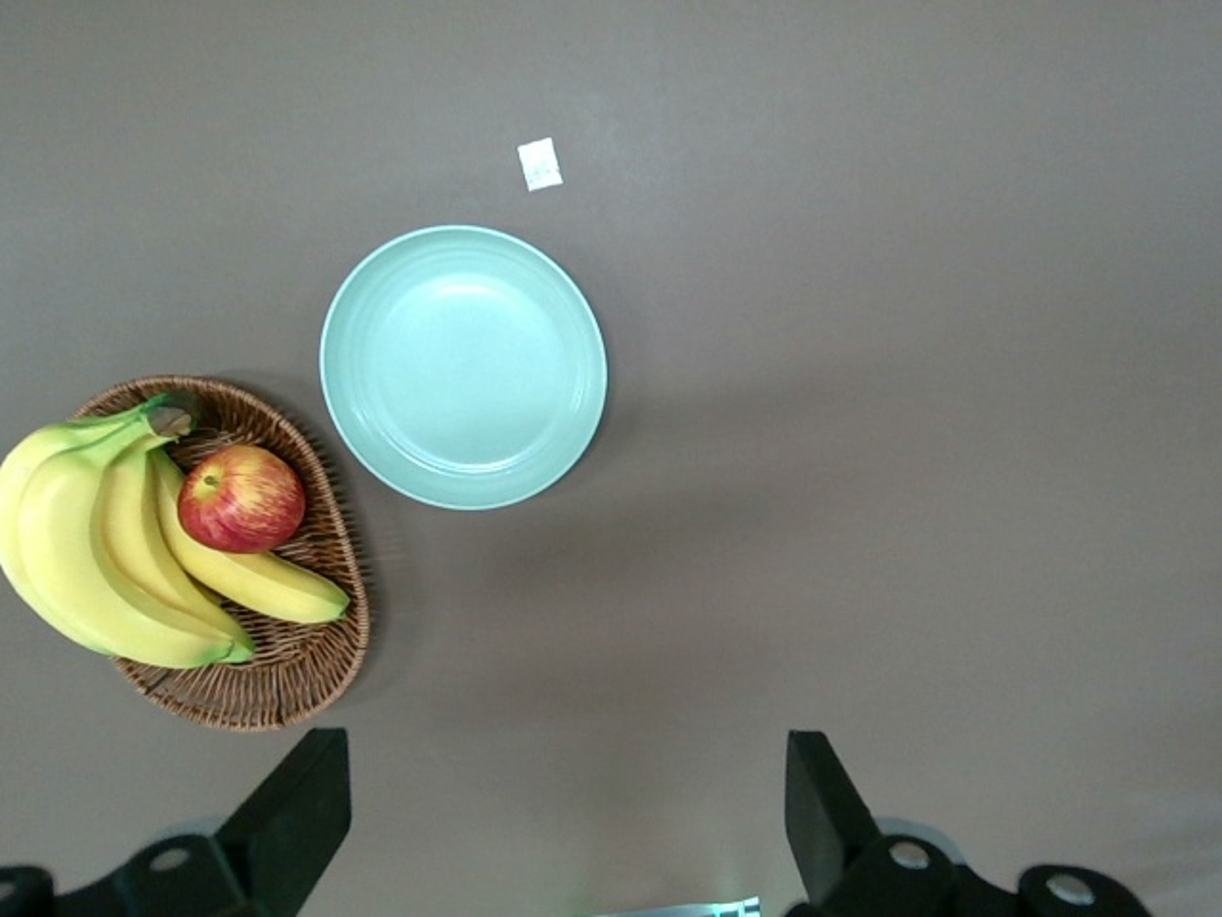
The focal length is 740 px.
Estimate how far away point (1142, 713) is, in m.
0.628
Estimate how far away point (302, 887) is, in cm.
12.9
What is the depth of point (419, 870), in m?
0.653
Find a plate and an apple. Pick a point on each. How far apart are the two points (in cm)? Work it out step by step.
Plate: pixel (461, 354), depth ≈ 53.2 cm
Apple: pixel (243, 497), depth ≈ 48.2 cm
Difference across the image ≈ 16.7 cm
Depth difference = 53.2 - 48.2 = 5.0 cm
Total distance = √(difference across the image² + depth difference²) = √(16.7² + 5.0²) = 17.4 cm
